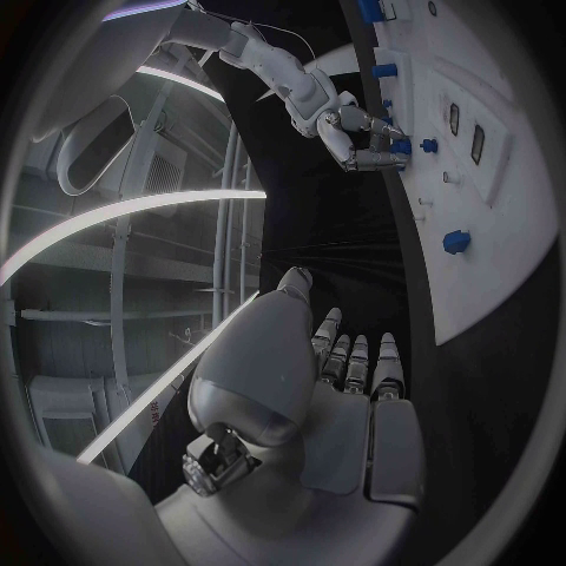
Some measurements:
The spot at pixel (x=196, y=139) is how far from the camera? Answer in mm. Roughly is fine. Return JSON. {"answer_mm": 2175}
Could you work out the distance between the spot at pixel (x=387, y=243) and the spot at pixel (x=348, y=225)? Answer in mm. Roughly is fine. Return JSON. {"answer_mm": 296}
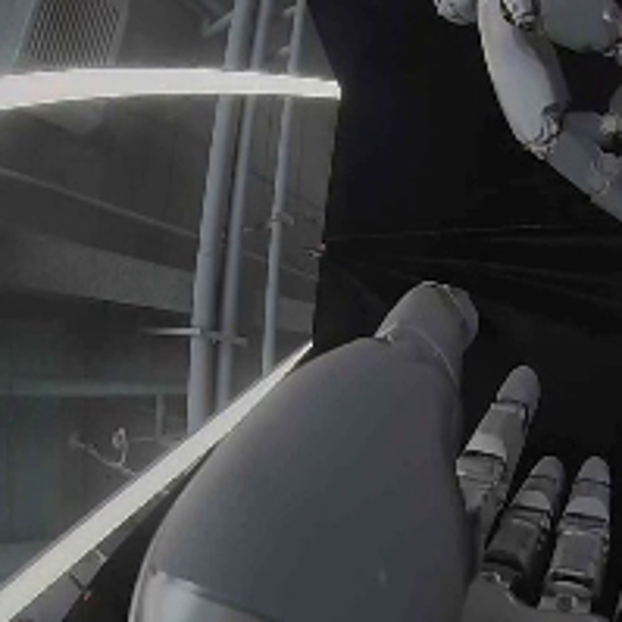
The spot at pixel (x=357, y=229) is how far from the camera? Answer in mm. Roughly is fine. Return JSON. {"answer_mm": 1442}
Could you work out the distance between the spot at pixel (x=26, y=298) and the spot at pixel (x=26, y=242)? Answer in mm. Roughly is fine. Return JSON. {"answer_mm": 316}
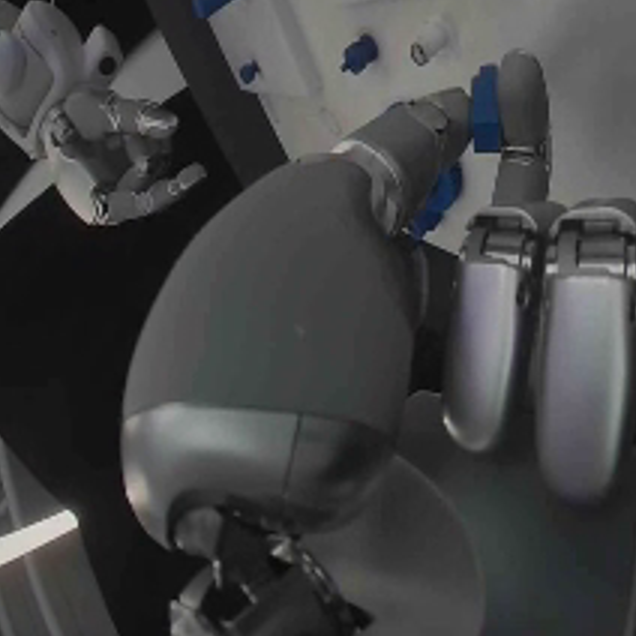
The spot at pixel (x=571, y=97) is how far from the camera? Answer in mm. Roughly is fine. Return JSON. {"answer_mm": 121}
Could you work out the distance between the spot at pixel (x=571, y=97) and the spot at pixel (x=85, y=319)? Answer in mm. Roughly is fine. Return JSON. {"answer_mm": 1517}
